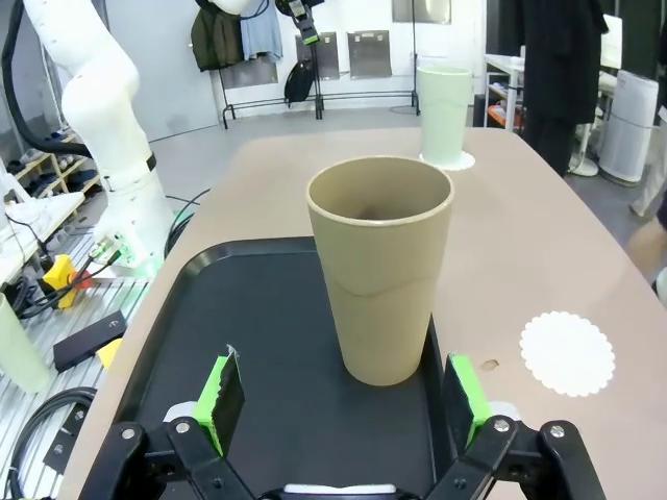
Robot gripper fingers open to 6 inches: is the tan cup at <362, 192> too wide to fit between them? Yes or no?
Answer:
no
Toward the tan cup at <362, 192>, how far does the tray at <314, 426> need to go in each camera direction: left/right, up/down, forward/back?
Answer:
1.3 inches to the right, then 6.7 inches up, then 0.3 inches back
